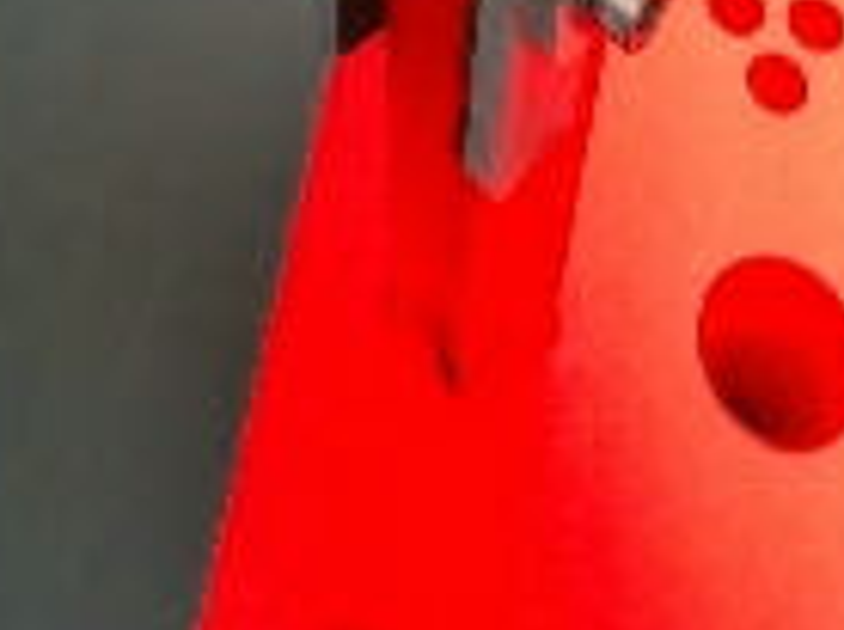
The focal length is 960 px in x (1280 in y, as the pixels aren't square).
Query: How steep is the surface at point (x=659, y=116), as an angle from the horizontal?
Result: ~1 deg
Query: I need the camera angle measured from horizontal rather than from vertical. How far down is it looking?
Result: ~61 deg
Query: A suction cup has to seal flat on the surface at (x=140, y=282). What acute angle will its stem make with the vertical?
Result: ~0 deg
